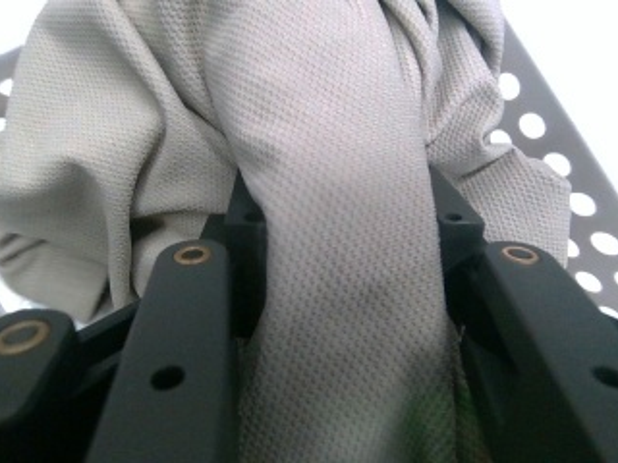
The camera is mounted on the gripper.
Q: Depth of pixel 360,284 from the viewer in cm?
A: ~8.0 cm.
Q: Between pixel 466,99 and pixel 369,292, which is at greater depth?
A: Pixel 466,99.
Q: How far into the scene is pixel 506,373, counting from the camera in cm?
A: ~7.3 cm.
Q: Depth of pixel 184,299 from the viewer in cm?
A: ~6.8 cm.
